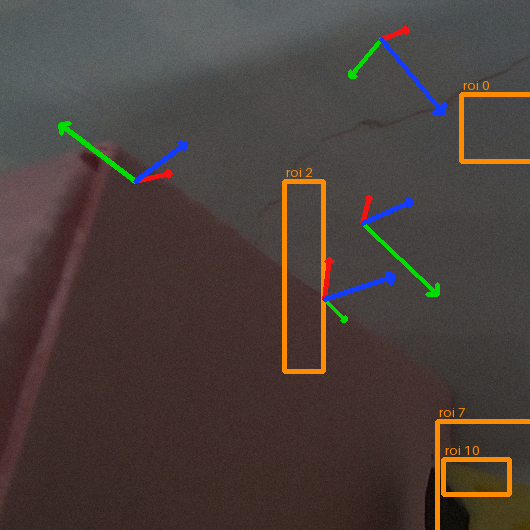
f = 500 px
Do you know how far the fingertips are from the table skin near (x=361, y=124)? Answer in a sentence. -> The Euclidean distance from the gripper fingertips to the table skin near (x=361, y=124) is 0.106 m.
